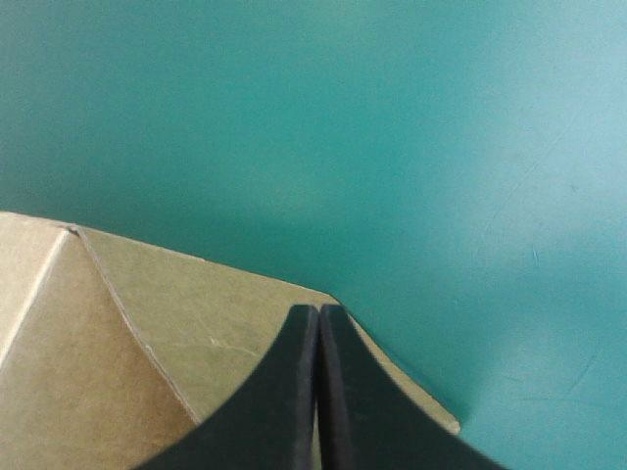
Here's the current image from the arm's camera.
If you measured straight from the spot at (499,370) to the spot at (114,386) with a ruler, what would you get, in m? -> 0.186 m
Which one is deeper in the image, the spot at (538,107) or the spot at (114,386)? -> The spot at (538,107)
Which is at a greater distance from the camera, the spot at (534,156) or the spot at (382,436)? -> The spot at (534,156)
Tell me the distance from the viewpoint to the spot at (566,53). (Unit: m) -> 0.245 m
Is the spot at (134,73) nearer than 0.2 m to the camera or not? -> No
